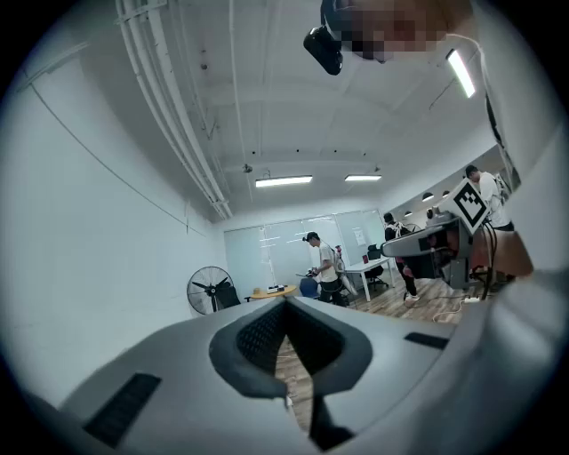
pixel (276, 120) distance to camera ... 7 ft
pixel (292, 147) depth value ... 10 ft
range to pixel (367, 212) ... 14 ft
